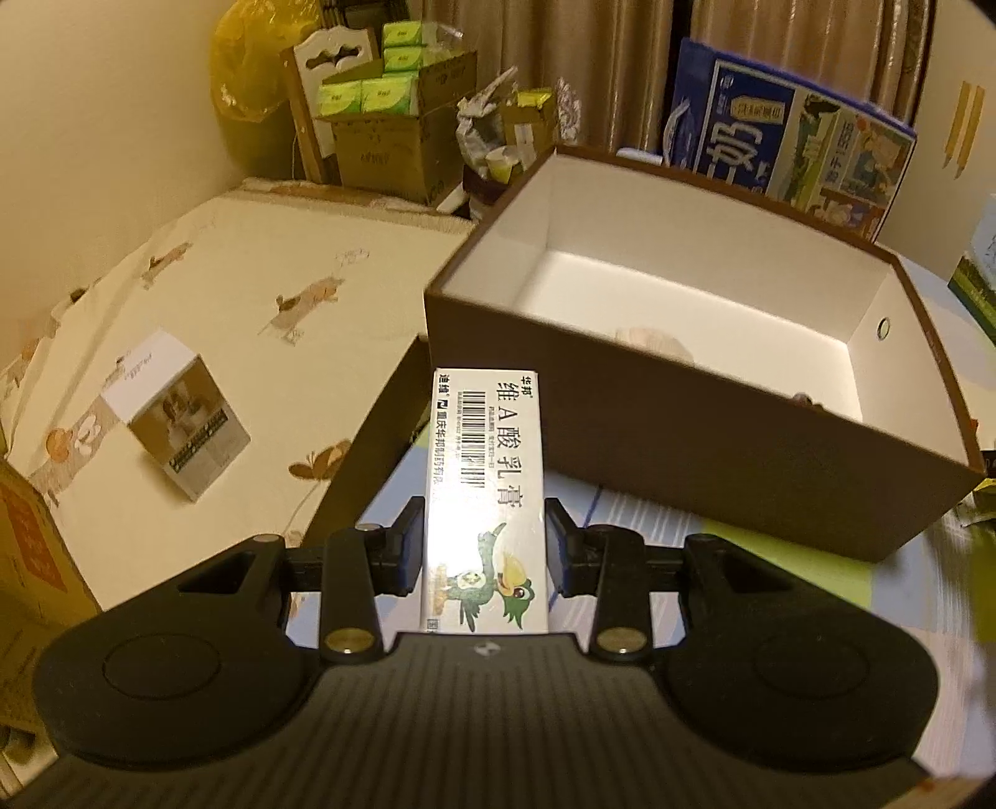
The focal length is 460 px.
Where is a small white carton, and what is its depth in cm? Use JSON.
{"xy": [181, 417], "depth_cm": 49.8}
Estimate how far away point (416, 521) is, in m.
0.128
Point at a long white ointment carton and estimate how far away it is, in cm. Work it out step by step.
Pixel: (484, 473)
Opposite edges: (426, 500), (544, 500)
Apparent span = 544 − 426 = 118 px
Physical span ≈ 3.6 cm
Distance from the camera = focal length × physical span / apparent span = 460 × 3.6 / 118 = 14.0 cm
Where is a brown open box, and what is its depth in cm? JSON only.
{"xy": [716, 461], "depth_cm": 22.1}
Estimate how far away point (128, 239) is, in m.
1.029
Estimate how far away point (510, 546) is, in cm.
13.1
